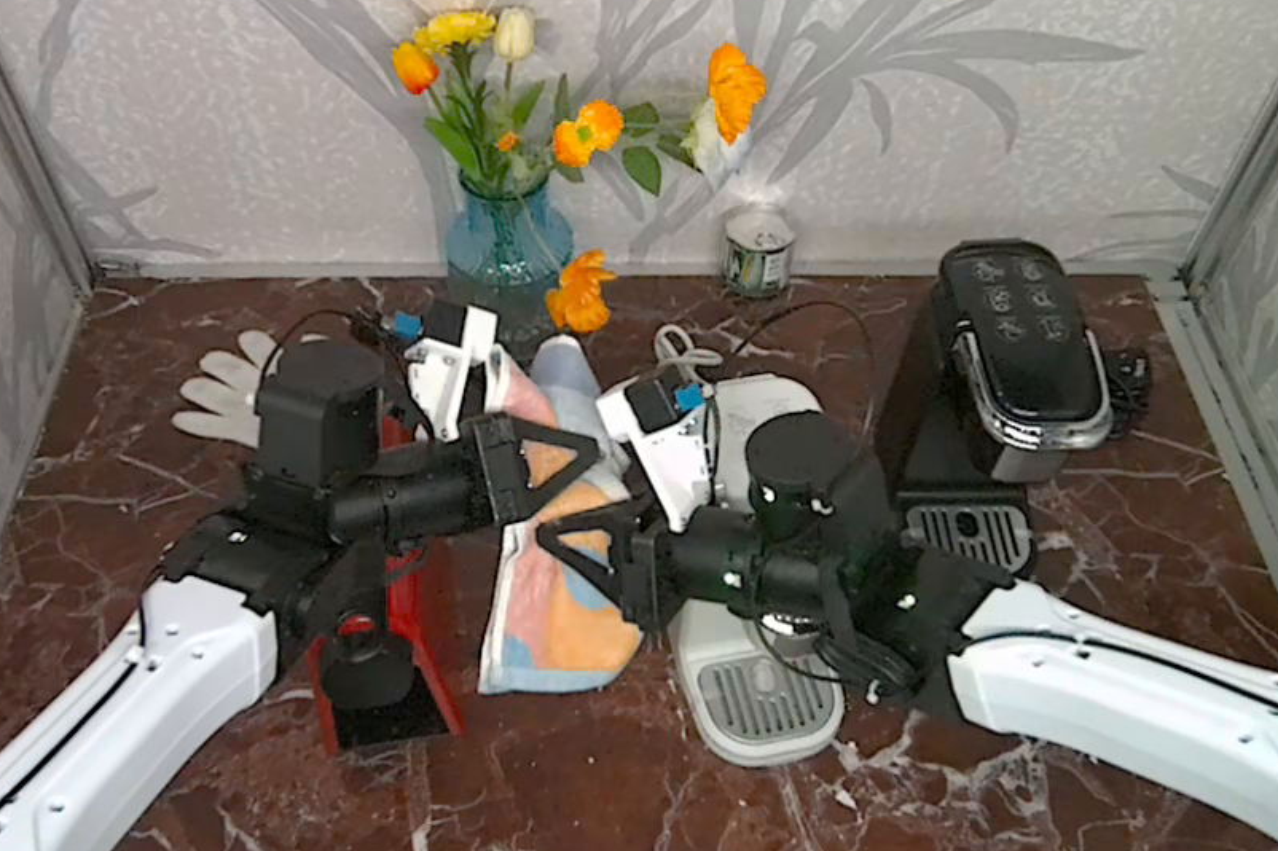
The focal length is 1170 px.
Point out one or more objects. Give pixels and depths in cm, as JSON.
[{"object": "small green can", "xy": [759, 249], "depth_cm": 118.0}, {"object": "blue glass vase with flowers", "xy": [507, 238], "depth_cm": 106.8}]
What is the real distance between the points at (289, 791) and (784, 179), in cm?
73.6
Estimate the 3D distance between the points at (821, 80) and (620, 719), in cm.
61.0
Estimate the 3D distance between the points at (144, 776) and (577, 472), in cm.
33.0
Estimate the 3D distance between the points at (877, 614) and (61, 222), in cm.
94.5
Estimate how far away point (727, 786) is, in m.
0.89
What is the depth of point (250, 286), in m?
1.25
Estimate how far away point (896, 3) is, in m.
1.05
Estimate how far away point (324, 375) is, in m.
0.62
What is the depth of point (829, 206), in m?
1.22
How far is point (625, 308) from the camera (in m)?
1.22
